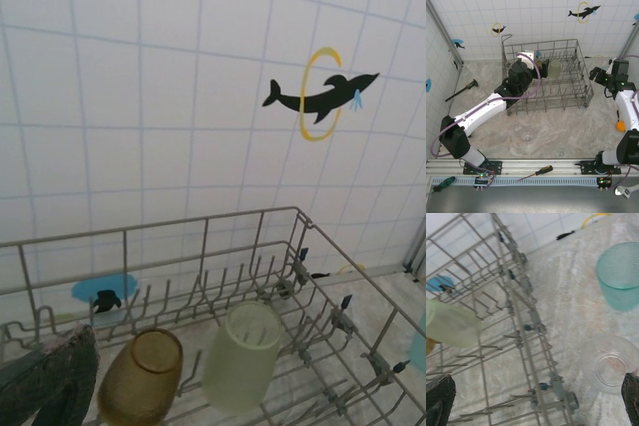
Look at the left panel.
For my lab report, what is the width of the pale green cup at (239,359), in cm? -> 6.6 cm
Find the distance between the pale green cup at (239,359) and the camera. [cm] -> 33.9 cm
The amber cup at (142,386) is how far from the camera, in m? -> 0.302 m
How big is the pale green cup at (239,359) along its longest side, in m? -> 0.123 m
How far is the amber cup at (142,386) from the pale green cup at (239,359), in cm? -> 8.8 cm
